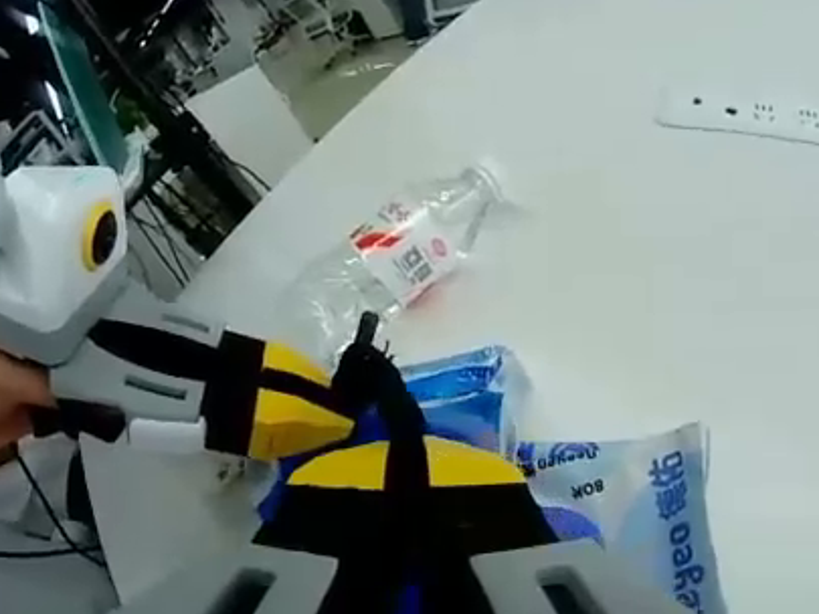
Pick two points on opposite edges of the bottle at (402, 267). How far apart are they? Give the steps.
Real span ≈ 5.6 cm
Edge pixels: (366, 223), (422, 292)
Apparent span = √((422 - 366)² + (292 - 223)²) = 89 px
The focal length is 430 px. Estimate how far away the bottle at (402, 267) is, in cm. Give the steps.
Distance from the camera = focal length × real span / apparent span = 430 × 5.6 / 89 = 27.1 cm
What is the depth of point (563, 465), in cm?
16.0
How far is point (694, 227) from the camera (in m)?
0.211
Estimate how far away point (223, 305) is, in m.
0.416
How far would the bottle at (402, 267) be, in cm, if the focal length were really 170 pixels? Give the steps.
Distance from the camera = focal length × real span / apparent span = 170 × 5.6 / 89 = 10.7 cm
